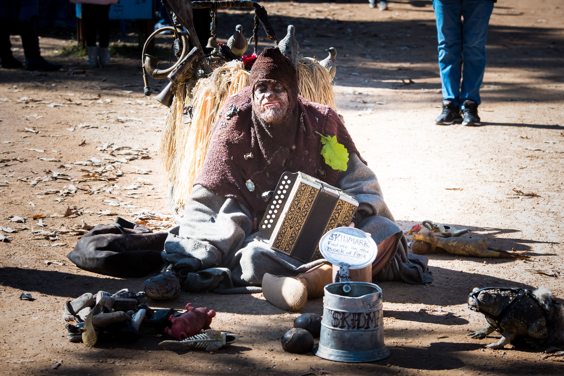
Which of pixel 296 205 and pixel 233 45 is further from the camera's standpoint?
pixel 233 45

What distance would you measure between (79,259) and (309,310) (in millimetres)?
1899

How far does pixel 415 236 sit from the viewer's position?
8.32m

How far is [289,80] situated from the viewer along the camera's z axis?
7.20 metres

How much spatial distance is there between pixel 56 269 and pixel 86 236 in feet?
1.29

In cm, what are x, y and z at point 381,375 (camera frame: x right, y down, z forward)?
(45, 86, 505)

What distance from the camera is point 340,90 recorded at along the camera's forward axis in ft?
59.0

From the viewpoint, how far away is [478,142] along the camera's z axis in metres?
13.3

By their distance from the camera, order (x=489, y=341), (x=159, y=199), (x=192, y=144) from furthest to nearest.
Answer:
(x=159, y=199), (x=192, y=144), (x=489, y=341)

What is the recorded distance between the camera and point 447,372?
5.11 meters

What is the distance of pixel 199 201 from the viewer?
24.8 ft

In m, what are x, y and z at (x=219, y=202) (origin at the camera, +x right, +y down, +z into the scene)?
(-0.43, 0.10, 7.58)

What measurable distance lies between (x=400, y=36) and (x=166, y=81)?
8.83 m

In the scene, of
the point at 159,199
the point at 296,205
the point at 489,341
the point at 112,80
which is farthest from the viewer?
the point at 112,80

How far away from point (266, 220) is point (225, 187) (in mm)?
454

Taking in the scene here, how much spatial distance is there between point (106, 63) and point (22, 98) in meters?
3.92

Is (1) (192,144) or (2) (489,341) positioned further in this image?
(1) (192,144)

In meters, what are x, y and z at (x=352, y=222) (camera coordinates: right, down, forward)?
(0.47, 0.23, 7.33)

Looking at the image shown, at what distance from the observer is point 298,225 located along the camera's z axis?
23.0 ft

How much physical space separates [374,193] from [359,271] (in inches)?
52.7

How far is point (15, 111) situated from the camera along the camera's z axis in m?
15.5

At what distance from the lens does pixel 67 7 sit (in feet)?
85.1

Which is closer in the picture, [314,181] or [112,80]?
[314,181]
